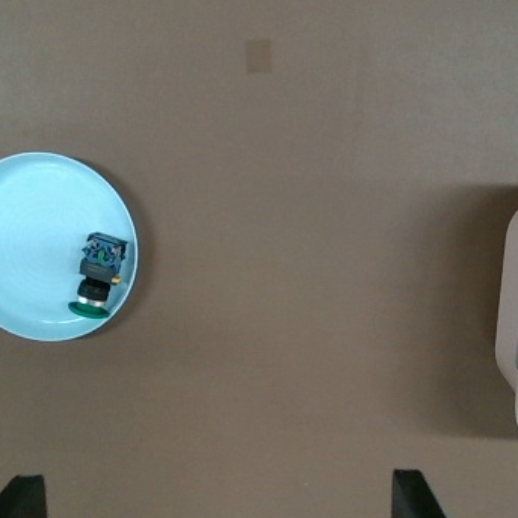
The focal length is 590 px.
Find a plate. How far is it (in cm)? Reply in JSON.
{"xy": [24, 216], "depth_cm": 57.7}
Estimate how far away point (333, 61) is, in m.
0.54
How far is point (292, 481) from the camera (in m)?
0.61
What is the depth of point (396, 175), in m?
0.56
